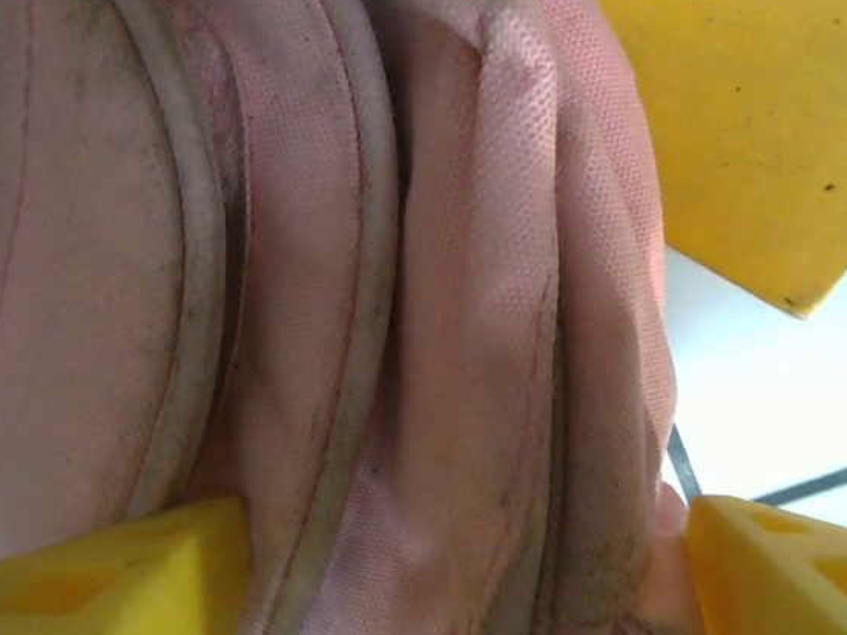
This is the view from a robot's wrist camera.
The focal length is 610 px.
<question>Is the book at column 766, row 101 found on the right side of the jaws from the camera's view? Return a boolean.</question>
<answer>true</answer>
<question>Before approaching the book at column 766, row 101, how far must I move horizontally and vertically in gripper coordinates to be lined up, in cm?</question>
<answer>Move 4.9 cm to the right and 5.8 cm up.</answer>
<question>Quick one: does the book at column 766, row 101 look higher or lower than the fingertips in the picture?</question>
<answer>In the picture, the book at column 766, row 101 appears higher than the fingertips.</answer>
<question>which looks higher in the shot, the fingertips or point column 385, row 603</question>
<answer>The fingertips are higher in the shot.</answer>
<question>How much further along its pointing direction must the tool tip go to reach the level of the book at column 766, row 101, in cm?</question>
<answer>3.4 cm in the pointing direction.</answer>
